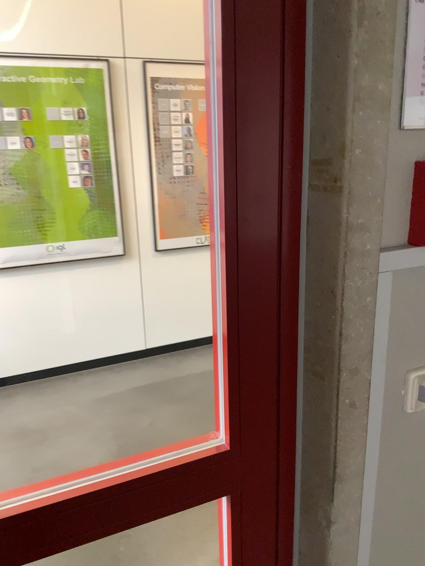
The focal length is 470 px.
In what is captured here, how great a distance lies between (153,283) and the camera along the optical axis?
3.58 meters

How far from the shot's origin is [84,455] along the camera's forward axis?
2.54 m

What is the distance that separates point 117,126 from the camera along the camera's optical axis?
317 cm

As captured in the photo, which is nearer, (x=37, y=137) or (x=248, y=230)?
(x=248, y=230)

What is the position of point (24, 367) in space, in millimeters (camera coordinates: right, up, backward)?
(-1322, -638, -3330)

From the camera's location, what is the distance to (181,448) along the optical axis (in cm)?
79

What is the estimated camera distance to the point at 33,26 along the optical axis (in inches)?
113

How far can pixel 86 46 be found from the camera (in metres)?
3.00

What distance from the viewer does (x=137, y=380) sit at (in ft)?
11.1

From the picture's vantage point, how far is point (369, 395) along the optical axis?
823mm

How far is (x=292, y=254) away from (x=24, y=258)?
2753 millimetres

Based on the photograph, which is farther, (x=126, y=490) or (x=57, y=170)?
(x=57, y=170)

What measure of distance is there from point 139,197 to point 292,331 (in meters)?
2.74

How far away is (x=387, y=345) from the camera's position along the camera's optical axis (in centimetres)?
83

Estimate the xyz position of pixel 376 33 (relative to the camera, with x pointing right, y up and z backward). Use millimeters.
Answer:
(222, 329, -636)

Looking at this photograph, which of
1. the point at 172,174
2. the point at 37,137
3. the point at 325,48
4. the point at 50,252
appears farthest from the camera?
the point at 172,174

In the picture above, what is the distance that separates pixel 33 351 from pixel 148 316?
86cm

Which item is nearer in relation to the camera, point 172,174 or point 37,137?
point 37,137

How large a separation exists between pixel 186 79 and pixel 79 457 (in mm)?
2521

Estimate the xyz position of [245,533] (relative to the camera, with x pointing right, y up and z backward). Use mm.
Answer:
(62, -466, -858)

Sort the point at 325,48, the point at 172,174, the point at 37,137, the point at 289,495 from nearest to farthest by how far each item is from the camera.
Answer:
the point at 325,48, the point at 289,495, the point at 37,137, the point at 172,174

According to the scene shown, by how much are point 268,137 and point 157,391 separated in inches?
108

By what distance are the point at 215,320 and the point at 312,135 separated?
0.32m
